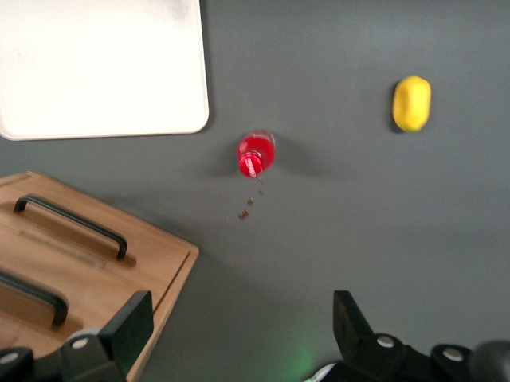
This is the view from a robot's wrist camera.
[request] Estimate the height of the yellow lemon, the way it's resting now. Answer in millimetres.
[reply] I'd say 49 millimetres.
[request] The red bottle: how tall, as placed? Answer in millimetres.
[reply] Its top is 183 millimetres up.
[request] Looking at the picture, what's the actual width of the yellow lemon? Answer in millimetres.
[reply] Probably around 52 millimetres.
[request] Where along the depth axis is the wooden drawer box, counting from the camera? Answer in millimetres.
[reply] Roughly 402 millimetres from the viewpoint.
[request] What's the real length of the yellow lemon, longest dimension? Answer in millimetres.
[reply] Around 80 millimetres long.
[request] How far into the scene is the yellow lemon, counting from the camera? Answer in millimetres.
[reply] It's 449 millimetres away.
